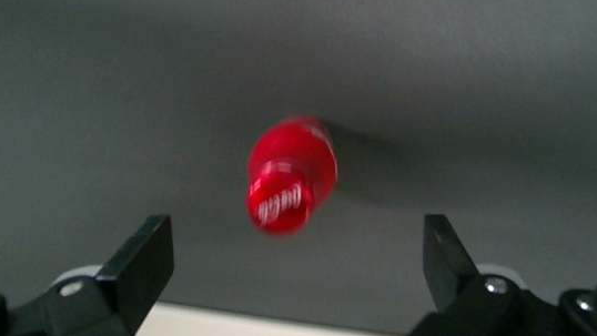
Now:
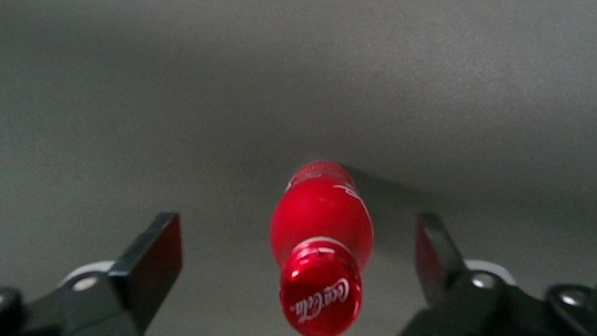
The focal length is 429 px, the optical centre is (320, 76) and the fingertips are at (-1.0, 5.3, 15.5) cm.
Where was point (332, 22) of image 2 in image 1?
out of view
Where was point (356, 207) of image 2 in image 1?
[320, 145]
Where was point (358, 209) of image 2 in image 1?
[322, 146]
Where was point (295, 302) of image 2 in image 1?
[258, 204]
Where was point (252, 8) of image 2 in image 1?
out of view
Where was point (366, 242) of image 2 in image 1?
[329, 175]
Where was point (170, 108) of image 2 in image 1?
[160, 72]
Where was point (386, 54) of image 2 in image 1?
[358, 18]
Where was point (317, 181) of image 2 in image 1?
[291, 127]
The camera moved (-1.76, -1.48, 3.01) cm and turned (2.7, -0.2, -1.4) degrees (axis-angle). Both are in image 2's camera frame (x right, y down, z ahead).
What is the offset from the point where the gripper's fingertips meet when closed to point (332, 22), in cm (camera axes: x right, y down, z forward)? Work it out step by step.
Same point in image 1: out of view, so can't triangulate
Depth ≈ 33.8 cm
Right of the camera = (x - centre x) × depth / focal length = (332 - 320) × 33.8 / 429 = 0.9 cm
Down from the camera = (y - centre y) × depth / focal length = (22 - 76) × 33.8 / 429 = -4.3 cm
Offset = (right, down, depth) - fingertips = (0.9, -4.3, 33.8) - (-1.0, 5.3, 15.5) = (1.9, -9.6, 18.3) cm
Between the fingers? no
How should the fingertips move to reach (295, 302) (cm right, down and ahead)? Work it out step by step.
Same point in image 1: (258, 204)
Lens distortion: small
With the camera's turn undone = (258, 204) rotated by (-2.7, 0.2, 1.4) degrees = (255, 225)
Parallax in y = 225 - 302 = -77 px
Pixels from centre = 225 - 76 = 149 px
Depth = (focal length × move down - pixels from centre × move ahead) / parallax = (429 × (-1.48) - 149 × 3.01) / (-77) = (-634.92 - 448.49) / (-77) = -1083.41 / (-77) = 14.1 cm
Right of the camera = (x - centre x) × depth / focal length = (295 - 320) × 14.1 / 429 = -0.8 cm
Down from the camera = (y - centre y) × depth / focal length = (302 - 76) × 14.1 / 429 = 7.4 cm
Offset = (right, down, depth) - fingertips = (-0.8, 7.4, 14.1) - (-1.0, 5.3, 15.5) = (0.2, 2.1, -1.4) cm
Between the fingers? no
